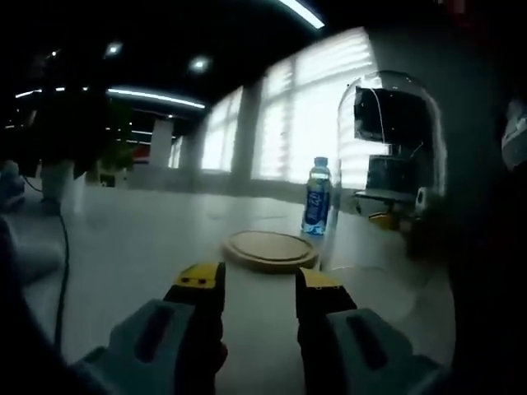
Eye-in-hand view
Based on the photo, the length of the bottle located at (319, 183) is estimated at 21 centimetres.
